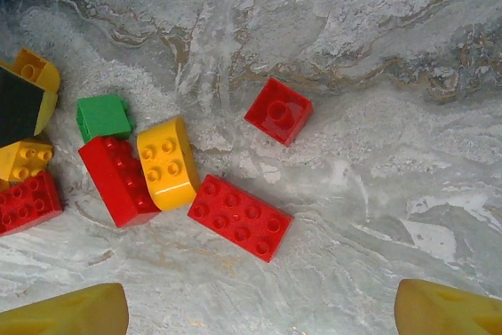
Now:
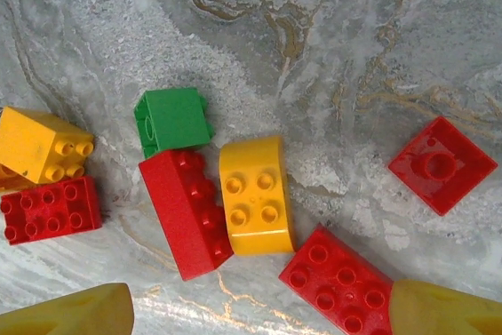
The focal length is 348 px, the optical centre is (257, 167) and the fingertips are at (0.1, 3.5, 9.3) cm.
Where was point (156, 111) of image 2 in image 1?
[87, 112]
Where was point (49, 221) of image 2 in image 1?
[19, 211]
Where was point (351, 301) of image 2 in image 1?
[237, 219]
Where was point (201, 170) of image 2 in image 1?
[129, 152]
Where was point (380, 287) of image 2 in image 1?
[255, 204]
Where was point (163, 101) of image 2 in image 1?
[92, 105]
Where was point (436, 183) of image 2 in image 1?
[278, 124]
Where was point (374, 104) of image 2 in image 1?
[241, 83]
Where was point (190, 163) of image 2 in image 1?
[116, 145]
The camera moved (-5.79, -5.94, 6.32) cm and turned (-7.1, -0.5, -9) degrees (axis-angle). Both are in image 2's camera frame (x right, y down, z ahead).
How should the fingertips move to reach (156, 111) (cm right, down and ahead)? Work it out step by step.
Same point in image 1: (87, 112)
Lens distortion: small
Corrected for the turn = (87, 112) rotated by (7.1, 0.5, 9) degrees = (100, 40)
Parallax in y = 40 − 111 = -71 px
Pixels from centre = 40 − 167 = -127 px
Depth = (focal length × move down − pixels from centre × move ahead) ÷ parallax = (348 × (-5.94) − (-127) × 6.32) ÷ (-71) = (-2067.12 − (-802.64)) ÷ (-71) = -1264.48 ÷ (-71) = 17.8 cm
Right of the camera = (x − centre x) × depth ÷ focal length = (156 − 257) × 17.8 ÷ 348 = -5.2 cm
Down from the camera = (y − centre y) × depth ÷ focal length = (111 − 167) × 17.8 ÷ 348 = -2.9 cm
From the fingertips = (right, down, depth) − fingertips = (-5.2, -2.9, 17.8) − (0.1, 3.5, 9.3) = (-5.3, -6.4, 8.5) cm
If I closed now, would that point be between the fingertips? no
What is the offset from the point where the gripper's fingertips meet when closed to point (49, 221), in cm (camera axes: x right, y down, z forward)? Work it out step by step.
Same point in image 1: (19, 211)
Lens distortion: small
Corrected for the turn = (19, 211) rotated by (7.1, 0.5, 9) degrees = (23, 131)
Parallax in y = 131 − 221 = -90 px
Pixels from centre = 131 − 167 = -36 px
Depth = (focal length × move down − pixels from centre × move ahead) ÷ parallax = (348 × (-5.94) − (-36) × 6.32) ÷ (-90) = (-2067.12 − (-227.52)) ÷ (-90) = -1839.6 ÷ (-90) = 20.4 cm
Right of the camera ≈ -12.4 cm
Down from the camera ≈ 3.2 cm
From the fingertips = (right, down, depth) − fingertips = (-12.4, 3.2, 20.4) − (0.1, 3.5, 9.3) = (-12.5, -0.3, 11.1) cm
If I closed now, would that point be between the fingertips? no
